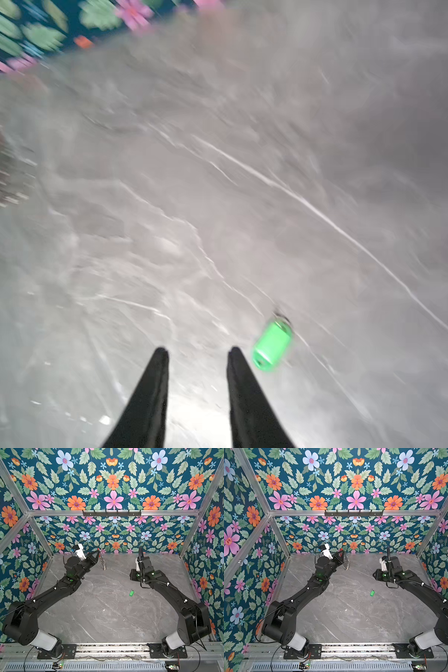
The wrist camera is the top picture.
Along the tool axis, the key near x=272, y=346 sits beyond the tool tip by 4in.
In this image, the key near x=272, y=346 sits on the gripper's right.
